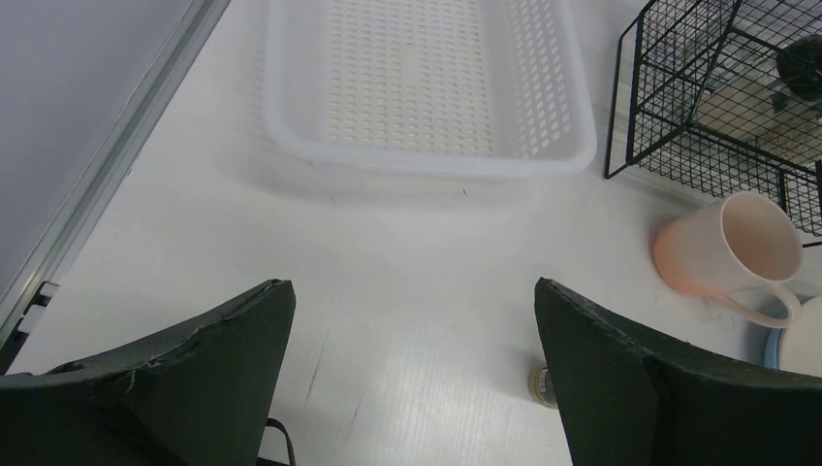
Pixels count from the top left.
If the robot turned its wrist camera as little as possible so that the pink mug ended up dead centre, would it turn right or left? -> right
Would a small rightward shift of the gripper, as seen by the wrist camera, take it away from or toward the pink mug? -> toward
